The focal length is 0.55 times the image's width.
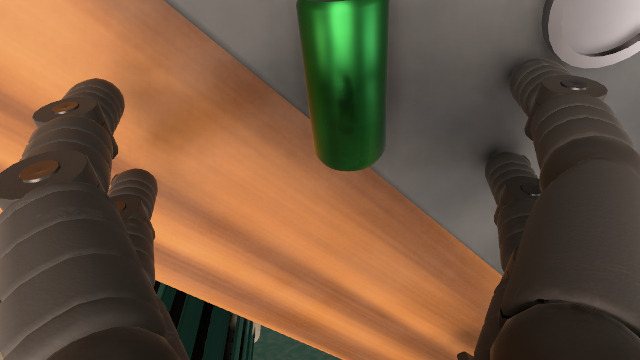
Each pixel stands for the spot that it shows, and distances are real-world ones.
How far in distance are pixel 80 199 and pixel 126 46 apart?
9.0cm

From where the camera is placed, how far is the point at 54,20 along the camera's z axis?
0.417 feet

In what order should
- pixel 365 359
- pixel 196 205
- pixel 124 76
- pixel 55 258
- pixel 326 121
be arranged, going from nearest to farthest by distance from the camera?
pixel 55 258, pixel 326 121, pixel 124 76, pixel 196 205, pixel 365 359

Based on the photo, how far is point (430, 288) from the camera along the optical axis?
23.8 centimetres

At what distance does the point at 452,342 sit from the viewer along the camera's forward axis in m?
0.28

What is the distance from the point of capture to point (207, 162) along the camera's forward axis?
0.17 meters

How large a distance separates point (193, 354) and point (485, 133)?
40.5 centimetres

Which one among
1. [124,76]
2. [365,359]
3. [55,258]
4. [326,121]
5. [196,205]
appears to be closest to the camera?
[55,258]

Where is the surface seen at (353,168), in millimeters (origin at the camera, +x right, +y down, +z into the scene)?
(11, -4, 122)

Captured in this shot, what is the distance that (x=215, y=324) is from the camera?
0.42 m

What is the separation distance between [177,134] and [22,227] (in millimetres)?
102

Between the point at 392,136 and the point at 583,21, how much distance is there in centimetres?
7.2

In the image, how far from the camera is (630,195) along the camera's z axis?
61 mm

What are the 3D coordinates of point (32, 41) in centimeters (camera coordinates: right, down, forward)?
(-10.5, -5.0, 13.1)

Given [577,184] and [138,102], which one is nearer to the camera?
[577,184]

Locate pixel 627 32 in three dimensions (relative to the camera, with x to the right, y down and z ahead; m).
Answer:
(0.104, -0.050, 0.121)

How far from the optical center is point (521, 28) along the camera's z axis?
12.0 centimetres

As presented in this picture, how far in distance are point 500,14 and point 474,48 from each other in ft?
0.04

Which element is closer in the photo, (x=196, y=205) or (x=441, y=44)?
(x=441, y=44)

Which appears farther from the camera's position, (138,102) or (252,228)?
(252,228)

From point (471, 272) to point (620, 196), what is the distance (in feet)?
0.60

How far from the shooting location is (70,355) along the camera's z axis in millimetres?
42

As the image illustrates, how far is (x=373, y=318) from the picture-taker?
25.8cm
